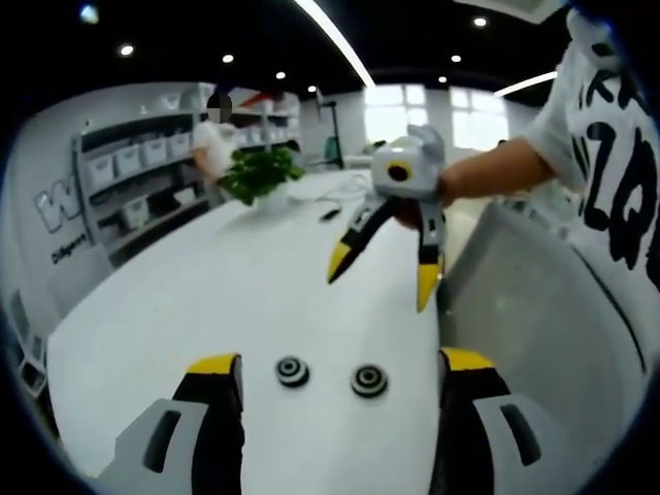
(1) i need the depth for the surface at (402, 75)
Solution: About 3.51 m
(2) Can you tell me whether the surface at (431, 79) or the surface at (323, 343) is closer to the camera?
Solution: The surface at (323, 343)
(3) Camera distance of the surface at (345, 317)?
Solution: About 0.34 m
